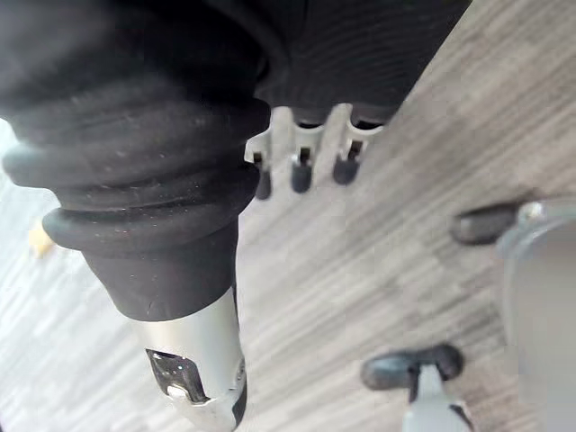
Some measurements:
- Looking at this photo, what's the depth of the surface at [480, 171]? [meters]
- Looks like 0.482 meters.
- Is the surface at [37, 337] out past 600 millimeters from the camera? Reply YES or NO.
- YES
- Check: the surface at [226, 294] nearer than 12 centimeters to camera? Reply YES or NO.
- YES
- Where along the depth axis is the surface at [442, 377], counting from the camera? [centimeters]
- Roughly 49.9 centimeters.
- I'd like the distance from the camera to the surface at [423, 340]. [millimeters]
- 518 millimeters.
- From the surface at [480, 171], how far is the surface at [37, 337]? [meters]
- I'd say 1.565 meters.
